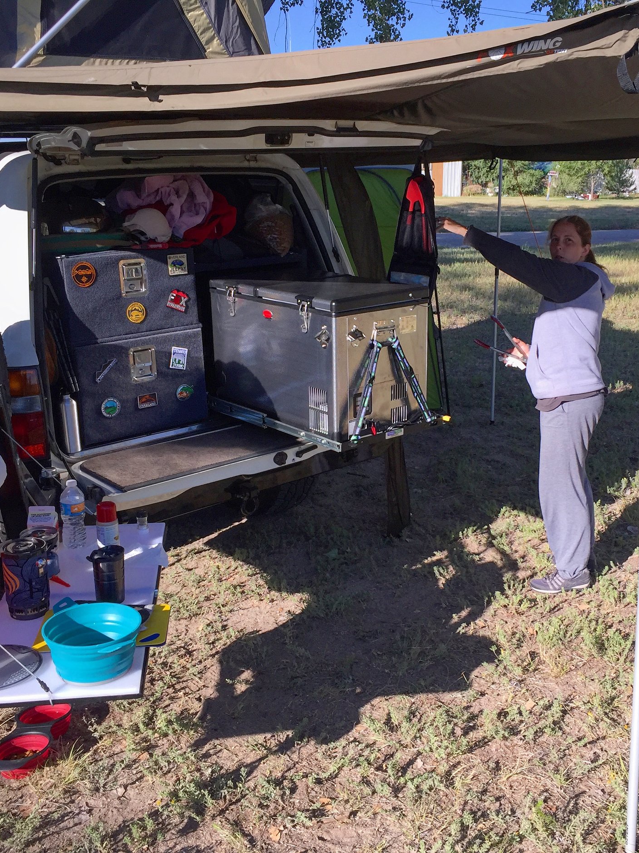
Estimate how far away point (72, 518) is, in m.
3.131
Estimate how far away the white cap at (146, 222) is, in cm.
394.1
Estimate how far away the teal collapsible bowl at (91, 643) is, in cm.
249.8
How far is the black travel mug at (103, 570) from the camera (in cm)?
275.2
